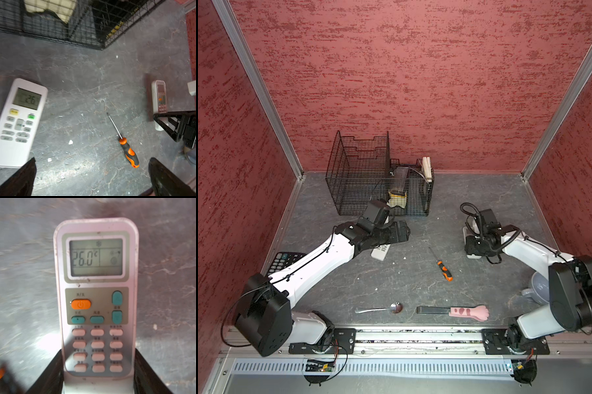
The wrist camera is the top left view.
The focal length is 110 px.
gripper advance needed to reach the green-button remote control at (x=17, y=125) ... 8.5 cm.
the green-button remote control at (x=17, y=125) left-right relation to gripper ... Left.
